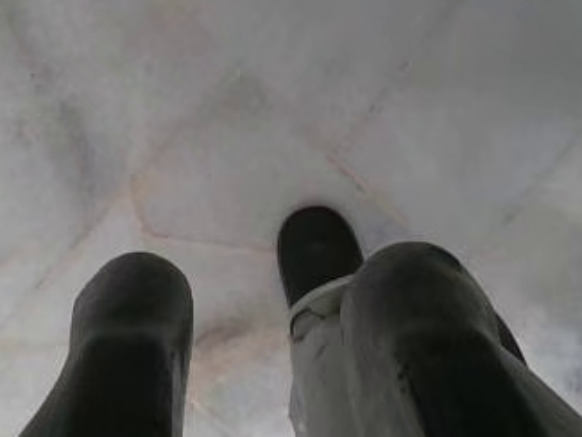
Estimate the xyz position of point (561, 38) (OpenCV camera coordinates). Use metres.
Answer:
(0.201, -0.134, 0.577)

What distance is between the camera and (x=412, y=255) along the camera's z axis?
0.098m

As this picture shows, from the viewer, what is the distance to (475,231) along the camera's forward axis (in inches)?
23.21

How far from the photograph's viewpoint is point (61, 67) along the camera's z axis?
0.579 m

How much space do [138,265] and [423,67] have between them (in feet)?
1.676

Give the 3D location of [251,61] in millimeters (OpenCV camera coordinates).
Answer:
(-32, -121, 578)

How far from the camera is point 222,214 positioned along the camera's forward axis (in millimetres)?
588

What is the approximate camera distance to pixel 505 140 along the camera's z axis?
58.4 cm

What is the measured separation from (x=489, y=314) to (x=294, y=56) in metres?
0.500

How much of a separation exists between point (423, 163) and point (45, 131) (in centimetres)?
30.3

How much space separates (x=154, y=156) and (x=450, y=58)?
24.1 centimetres

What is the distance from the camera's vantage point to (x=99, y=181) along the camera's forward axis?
587 millimetres

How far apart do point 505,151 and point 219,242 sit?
233mm

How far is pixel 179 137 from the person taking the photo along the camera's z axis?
0.583 m

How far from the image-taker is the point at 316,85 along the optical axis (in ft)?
1.901

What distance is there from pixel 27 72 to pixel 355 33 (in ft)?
0.859

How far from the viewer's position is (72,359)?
7.8cm

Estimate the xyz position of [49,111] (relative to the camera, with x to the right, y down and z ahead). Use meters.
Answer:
(-0.196, -0.086, 0.582)
